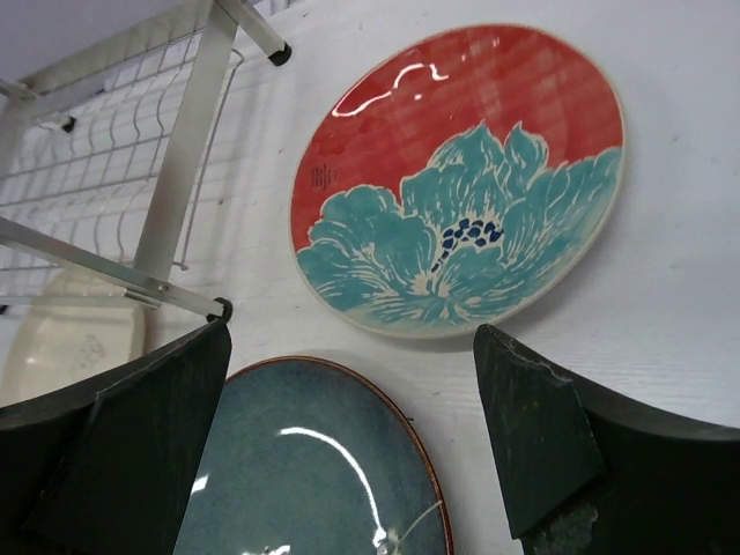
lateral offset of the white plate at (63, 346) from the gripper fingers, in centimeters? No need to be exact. 31 centimeters left
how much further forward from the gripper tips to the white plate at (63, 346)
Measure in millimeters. 156 millimeters
